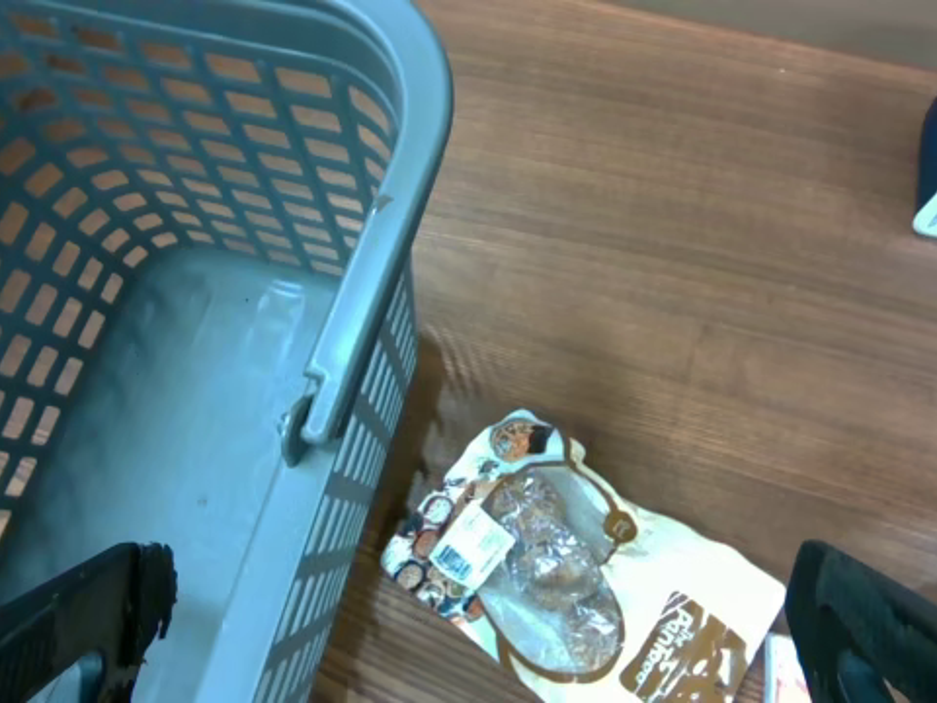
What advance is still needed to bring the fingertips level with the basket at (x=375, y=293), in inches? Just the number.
4.5
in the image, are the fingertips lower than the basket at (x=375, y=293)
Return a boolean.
True
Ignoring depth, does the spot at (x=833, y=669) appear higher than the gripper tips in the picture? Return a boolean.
False
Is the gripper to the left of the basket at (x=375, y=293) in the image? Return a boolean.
False
